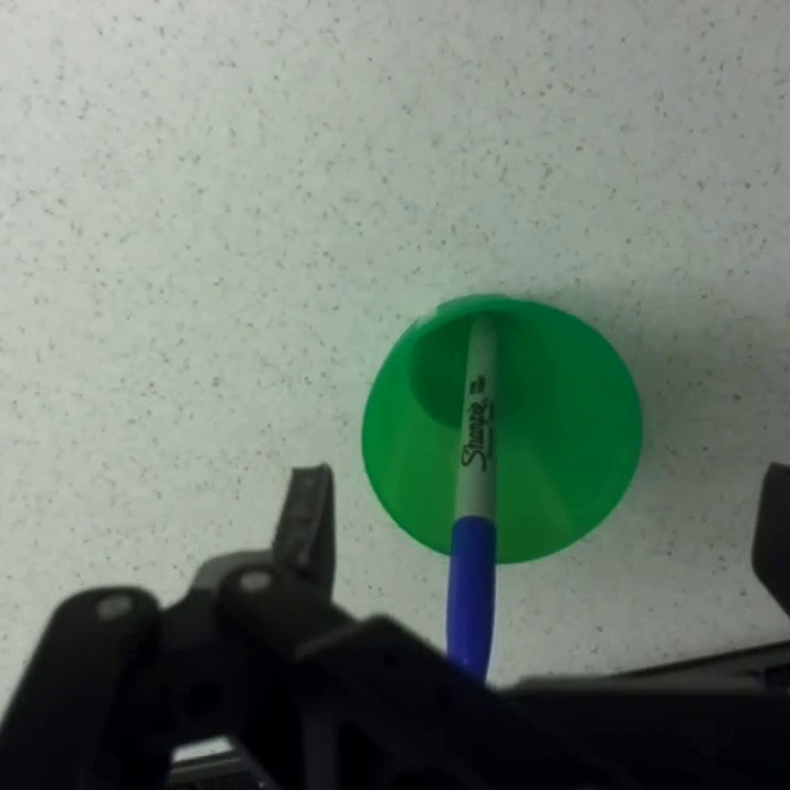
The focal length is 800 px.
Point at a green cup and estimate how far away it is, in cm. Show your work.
Location: (571, 478)
Endpoints: (366, 409), (638, 450)
Apparent size = √((638 - 366)² + (450 - 409)²) = 275 px
Real size ≈ 7.7 cm
Distance = focal length · real size / apparent size = 800 · 7.7 / 275 = 22.4 cm
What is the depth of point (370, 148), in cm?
27.6
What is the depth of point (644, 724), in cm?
9.0
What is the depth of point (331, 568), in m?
0.149
